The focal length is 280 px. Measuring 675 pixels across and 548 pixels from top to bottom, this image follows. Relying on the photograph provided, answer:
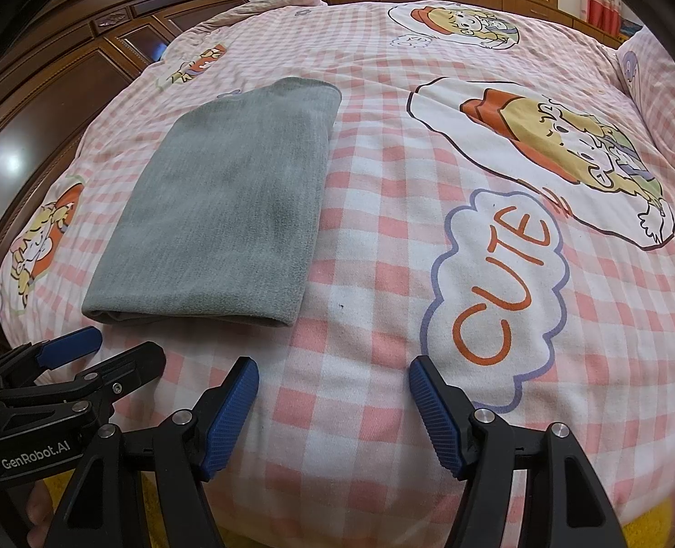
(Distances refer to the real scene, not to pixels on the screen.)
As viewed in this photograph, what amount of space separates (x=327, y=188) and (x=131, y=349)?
0.488 feet

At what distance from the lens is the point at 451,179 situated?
0.546 feet

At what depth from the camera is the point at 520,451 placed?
58 mm

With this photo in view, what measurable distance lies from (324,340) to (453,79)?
0.352 meters

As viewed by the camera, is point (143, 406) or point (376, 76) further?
point (376, 76)

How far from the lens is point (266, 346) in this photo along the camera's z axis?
12.3 cm

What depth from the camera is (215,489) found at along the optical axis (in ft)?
0.303

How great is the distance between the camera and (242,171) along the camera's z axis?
0.494ft

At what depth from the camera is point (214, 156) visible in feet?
0.552

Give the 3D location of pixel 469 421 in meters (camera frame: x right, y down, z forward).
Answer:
(0.040, 0.044, 0.070)

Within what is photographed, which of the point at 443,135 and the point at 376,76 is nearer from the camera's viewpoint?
the point at 443,135

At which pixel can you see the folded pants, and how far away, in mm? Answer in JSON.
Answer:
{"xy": [226, 210], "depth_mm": 135}

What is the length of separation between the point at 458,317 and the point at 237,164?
149 mm

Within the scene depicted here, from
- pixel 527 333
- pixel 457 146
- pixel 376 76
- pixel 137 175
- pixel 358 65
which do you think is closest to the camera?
pixel 527 333

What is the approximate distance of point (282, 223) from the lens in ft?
0.398

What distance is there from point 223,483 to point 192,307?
8.3 cm

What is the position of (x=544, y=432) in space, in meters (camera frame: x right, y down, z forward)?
(0.068, 0.051, 0.062)

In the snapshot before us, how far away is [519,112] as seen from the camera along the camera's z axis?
224mm
